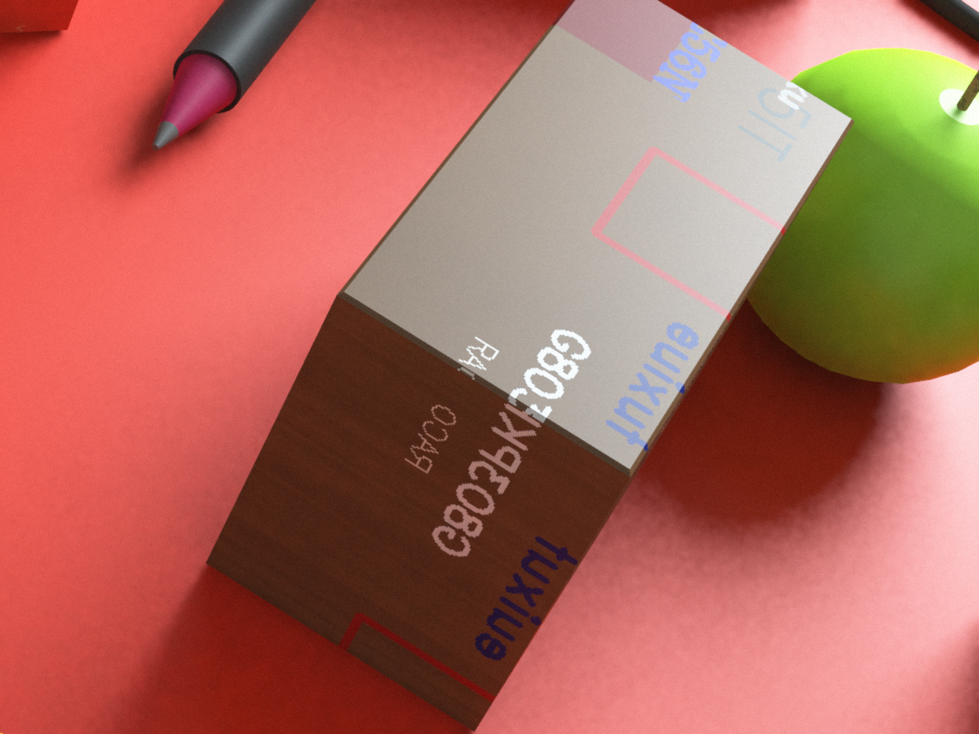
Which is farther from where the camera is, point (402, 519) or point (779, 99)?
point (779, 99)

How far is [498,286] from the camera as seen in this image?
594 millimetres

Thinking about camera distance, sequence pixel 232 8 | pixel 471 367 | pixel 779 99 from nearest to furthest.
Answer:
pixel 471 367 → pixel 779 99 → pixel 232 8

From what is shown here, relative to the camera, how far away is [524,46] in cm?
76.8

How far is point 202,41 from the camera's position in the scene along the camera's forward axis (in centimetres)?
70.7

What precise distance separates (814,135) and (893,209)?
3.8cm

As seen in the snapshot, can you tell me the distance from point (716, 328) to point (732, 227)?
1.10 inches

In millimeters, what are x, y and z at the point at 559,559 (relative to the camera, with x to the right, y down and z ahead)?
(12, 34, 593)

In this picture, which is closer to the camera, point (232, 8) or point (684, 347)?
point (684, 347)

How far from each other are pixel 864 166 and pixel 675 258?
0.086 metres

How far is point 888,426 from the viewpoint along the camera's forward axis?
2.385 ft

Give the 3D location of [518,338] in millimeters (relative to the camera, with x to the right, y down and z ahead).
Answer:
(5, -5, 587)

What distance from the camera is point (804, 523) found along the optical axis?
697mm

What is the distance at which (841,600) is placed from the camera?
0.686 meters

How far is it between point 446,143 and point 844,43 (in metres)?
0.126

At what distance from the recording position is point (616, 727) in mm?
642

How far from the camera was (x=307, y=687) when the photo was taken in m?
0.621
